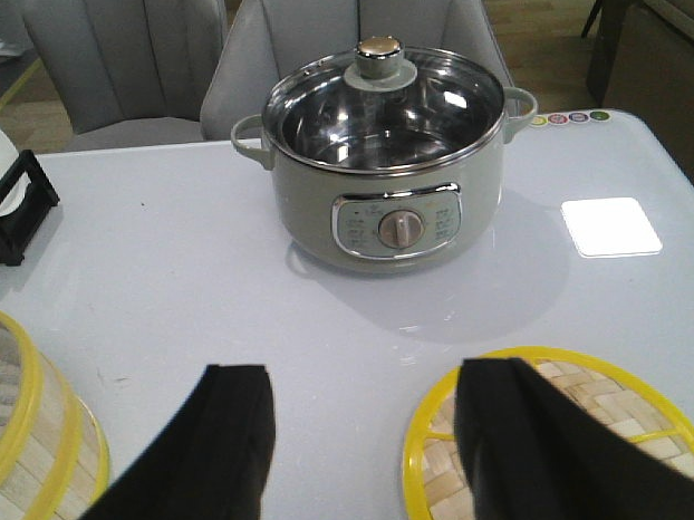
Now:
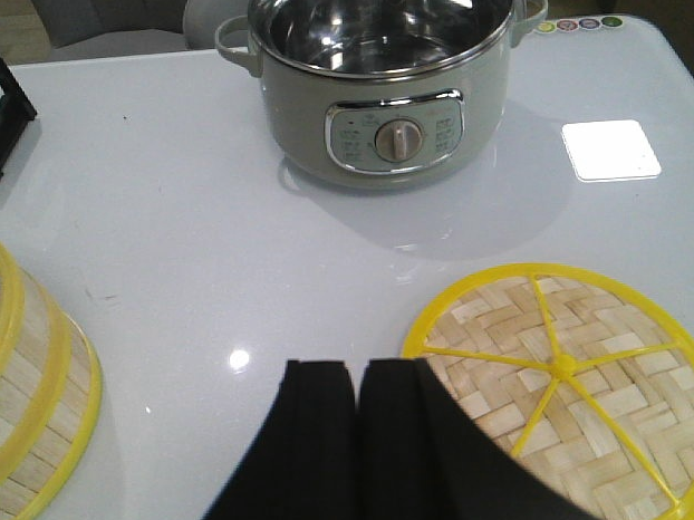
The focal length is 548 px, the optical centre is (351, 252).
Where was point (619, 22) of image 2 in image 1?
[607, 116]
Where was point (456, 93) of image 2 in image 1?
[454, 186]
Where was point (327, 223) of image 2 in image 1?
[333, 306]
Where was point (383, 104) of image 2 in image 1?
[386, 196]
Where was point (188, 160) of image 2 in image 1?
[200, 244]
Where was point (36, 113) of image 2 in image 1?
[58, 199]
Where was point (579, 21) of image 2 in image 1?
[569, 115]
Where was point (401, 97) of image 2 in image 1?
[403, 190]
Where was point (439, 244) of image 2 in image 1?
[441, 327]
